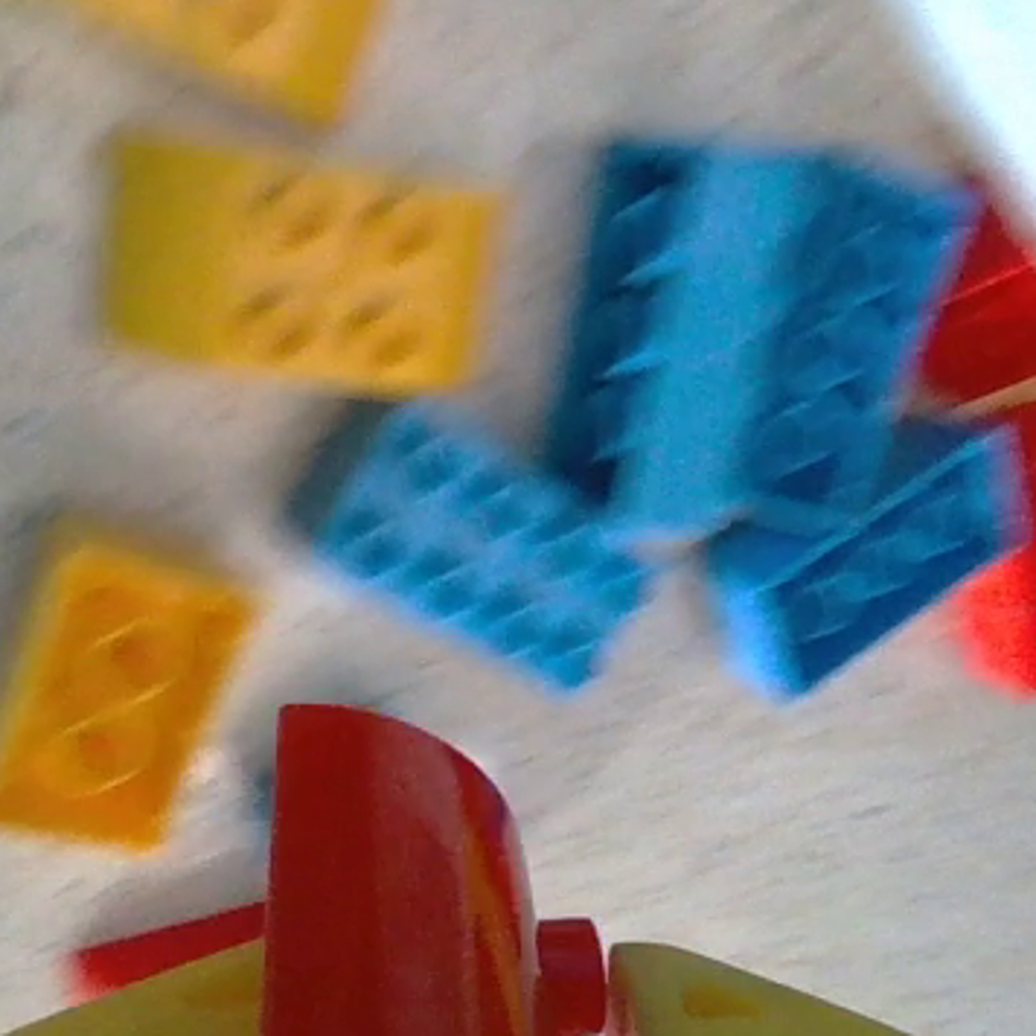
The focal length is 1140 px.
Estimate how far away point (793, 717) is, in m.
0.270
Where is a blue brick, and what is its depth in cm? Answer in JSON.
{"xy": [414, 507], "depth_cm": 18.6}
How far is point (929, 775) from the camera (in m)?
0.299
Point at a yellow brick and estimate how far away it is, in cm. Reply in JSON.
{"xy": [254, 260], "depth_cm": 16.1}
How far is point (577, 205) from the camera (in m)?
0.199
